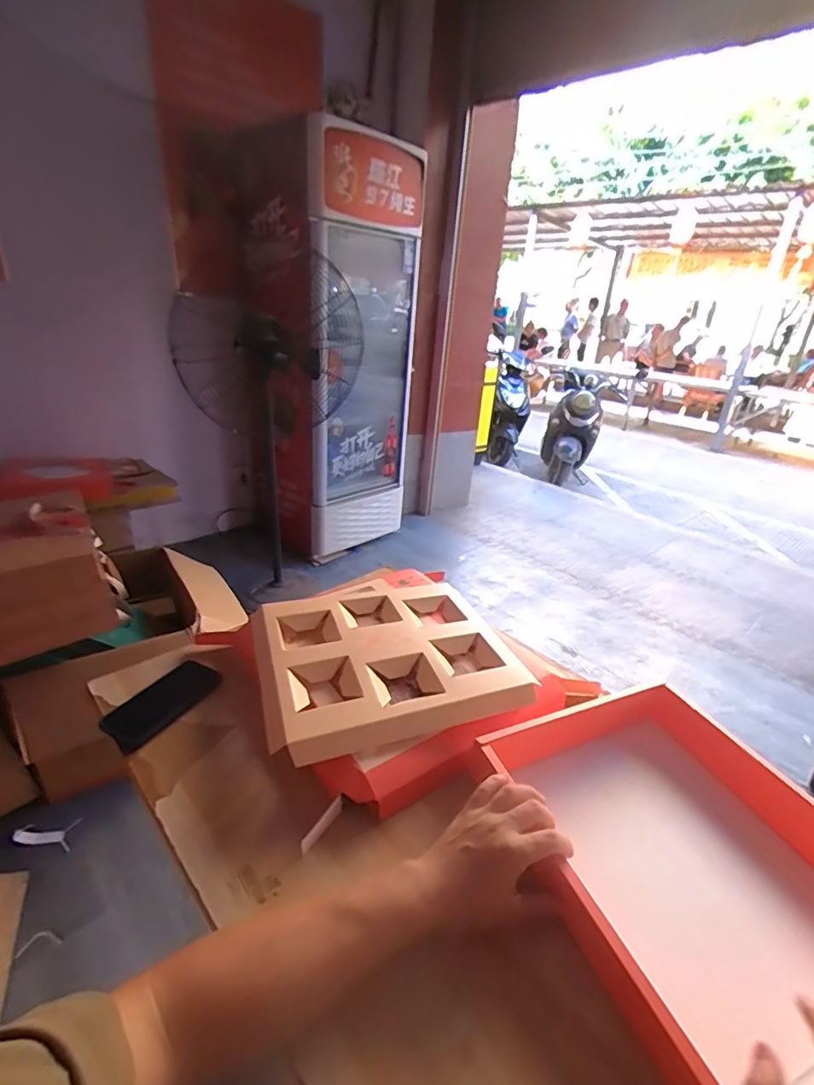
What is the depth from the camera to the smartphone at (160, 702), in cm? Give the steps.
Edges: (113, 740), (211, 667)
True size across the line of sight ~ 17.0 cm
Size in pixels = sqrt((211 - 113)**2 + (740 - 667)**2) = 122 px
Focal length ~ 510 px
Distance = focal length * true size / size in pixels = 510 * 17.0 / 122 = 71.1 cm
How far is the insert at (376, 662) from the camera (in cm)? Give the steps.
Edges: (265, 736), (533, 674)
True size across the line of sight ~ 41.8 cm
Size in pixels = sqrt((533 - 265)**2 + (736 - 674)**2) = 275 px
Distance = focal length * true size / size in pixels = 510 * 41.8 / 275 = 77.5 cm
